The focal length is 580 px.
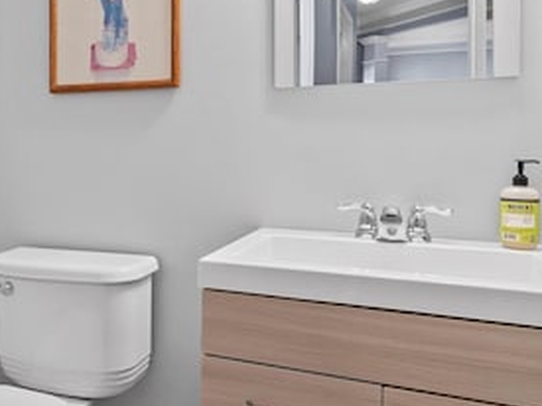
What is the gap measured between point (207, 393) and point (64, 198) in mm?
824

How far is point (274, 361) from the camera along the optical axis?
111 cm

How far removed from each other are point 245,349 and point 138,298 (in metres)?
0.49

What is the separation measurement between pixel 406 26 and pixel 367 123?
0.24 metres

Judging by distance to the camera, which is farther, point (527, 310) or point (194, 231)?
point (194, 231)

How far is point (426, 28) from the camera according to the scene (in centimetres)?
145

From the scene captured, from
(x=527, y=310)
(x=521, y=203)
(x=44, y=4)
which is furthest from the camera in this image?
(x=44, y=4)

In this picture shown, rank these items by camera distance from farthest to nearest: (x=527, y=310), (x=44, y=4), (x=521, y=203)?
(x=44, y=4)
(x=521, y=203)
(x=527, y=310)

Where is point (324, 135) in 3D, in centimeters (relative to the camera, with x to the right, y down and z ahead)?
(12, -17, 152)

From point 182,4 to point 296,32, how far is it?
0.33 meters

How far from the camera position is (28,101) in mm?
1691

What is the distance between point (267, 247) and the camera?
1.42 meters

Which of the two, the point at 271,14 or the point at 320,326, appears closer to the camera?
the point at 320,326

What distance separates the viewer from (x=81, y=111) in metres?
1.65

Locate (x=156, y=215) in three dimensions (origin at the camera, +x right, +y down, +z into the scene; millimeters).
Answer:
(-329, 36, 1615)

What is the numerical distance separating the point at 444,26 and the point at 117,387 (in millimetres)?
1194

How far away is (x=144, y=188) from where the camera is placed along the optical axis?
1.62 meters

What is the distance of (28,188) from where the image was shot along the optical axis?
67.2 inches

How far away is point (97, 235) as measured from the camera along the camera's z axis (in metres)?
1.66

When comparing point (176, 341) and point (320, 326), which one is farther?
point (176, 341)

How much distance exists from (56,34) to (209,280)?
0.98 m

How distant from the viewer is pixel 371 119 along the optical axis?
1.49 m

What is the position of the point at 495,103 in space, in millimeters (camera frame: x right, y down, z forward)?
(487, -228, 1433)
